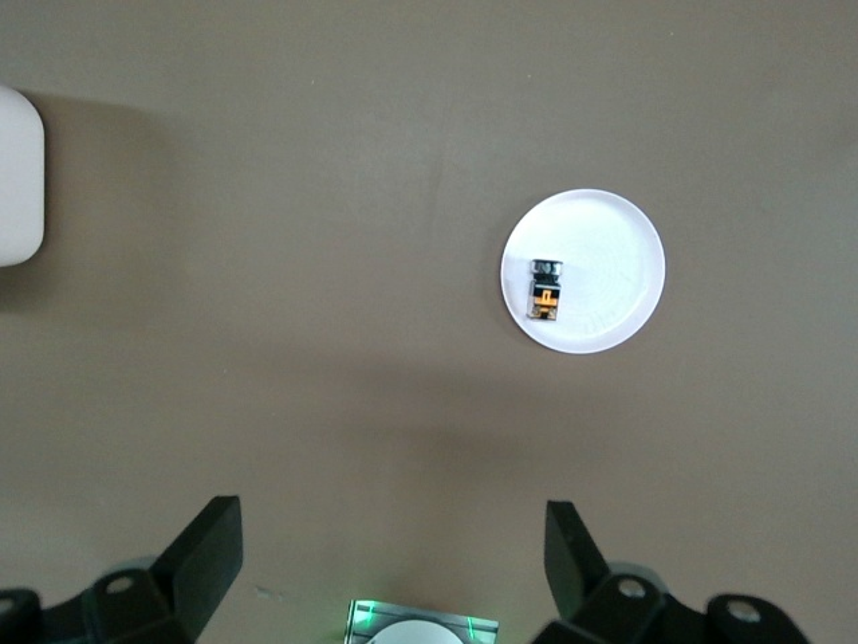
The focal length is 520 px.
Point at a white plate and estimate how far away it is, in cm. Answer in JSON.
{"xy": [594, 231], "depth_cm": 59.2}
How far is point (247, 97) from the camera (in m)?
0.582
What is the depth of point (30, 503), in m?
0.662
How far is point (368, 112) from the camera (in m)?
0.581
